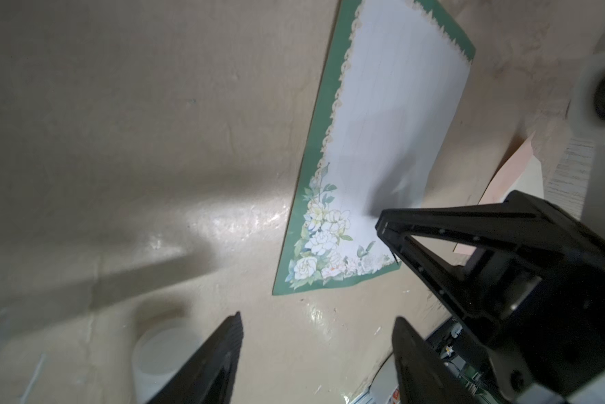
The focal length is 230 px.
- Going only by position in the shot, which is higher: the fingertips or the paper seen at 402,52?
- The paper seen at 402,52.
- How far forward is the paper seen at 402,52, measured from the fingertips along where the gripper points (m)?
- 0.084 m.
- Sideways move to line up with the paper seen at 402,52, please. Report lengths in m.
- Right by 0.050 m.
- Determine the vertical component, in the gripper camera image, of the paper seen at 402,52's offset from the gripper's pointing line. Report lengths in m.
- Up by 0.098 m.
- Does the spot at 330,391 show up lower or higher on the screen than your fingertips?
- Lower.
